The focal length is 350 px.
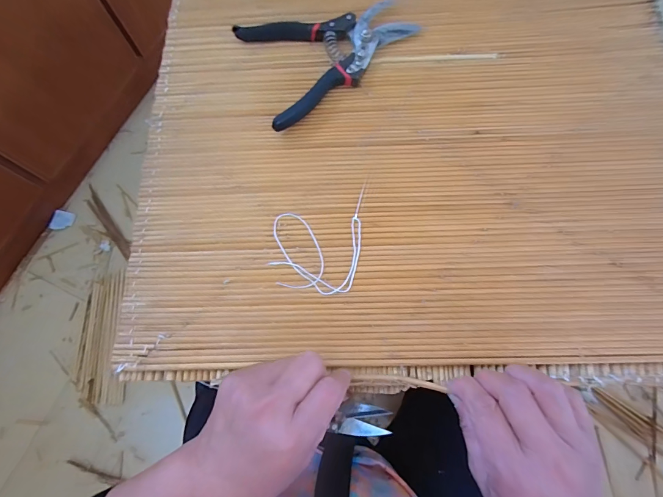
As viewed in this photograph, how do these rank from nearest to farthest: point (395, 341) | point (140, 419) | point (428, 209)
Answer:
point (395, 341), point (428, 209), point (140, 419)

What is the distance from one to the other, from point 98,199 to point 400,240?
815 millimetres

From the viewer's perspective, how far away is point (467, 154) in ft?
1.109

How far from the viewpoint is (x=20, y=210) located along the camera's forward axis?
0.705m

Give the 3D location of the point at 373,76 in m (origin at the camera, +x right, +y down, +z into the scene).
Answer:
(0.045, -0.184, 0.369)

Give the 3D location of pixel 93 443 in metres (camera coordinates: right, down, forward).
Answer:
(-0.456, 0.373, 0.661)

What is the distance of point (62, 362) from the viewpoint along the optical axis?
0.720 meters

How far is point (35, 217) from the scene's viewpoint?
746 millimetres

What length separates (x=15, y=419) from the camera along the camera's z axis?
0.671m

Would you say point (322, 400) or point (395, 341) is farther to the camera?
point (395, 341)

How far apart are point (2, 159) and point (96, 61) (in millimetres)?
288

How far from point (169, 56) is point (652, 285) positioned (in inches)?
20.54

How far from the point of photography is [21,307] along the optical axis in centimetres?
73.2

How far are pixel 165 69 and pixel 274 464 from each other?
1.329ft

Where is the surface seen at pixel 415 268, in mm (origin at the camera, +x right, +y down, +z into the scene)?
(74, 18, 308)

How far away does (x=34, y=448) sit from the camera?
645 mm

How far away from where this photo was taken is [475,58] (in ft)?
1.221

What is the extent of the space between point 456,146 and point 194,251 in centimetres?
27.2

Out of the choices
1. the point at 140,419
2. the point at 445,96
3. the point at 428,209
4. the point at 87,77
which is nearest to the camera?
the point at 428,209

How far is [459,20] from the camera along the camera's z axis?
1.260 ft

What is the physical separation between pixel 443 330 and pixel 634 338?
14.5cm

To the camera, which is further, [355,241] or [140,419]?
[140,419]

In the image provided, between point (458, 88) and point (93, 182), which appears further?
point (93, 182)
